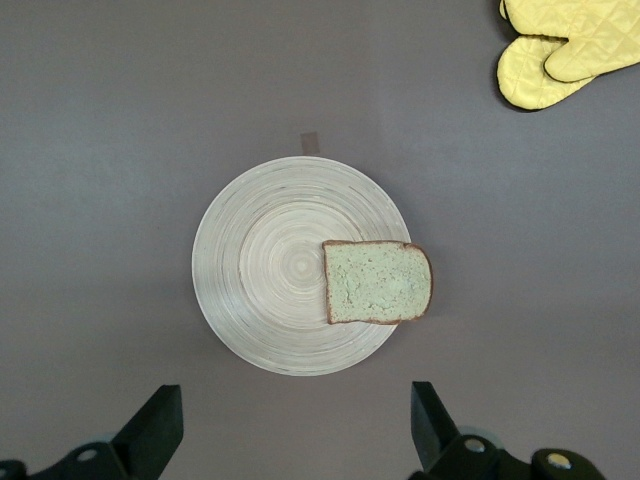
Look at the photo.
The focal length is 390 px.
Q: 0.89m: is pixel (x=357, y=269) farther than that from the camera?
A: No
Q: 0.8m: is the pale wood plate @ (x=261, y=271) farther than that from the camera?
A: No
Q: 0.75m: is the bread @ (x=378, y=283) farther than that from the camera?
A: No
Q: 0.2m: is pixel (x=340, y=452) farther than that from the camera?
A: Yes
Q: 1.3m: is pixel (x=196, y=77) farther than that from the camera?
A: No
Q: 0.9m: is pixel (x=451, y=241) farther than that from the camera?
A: No
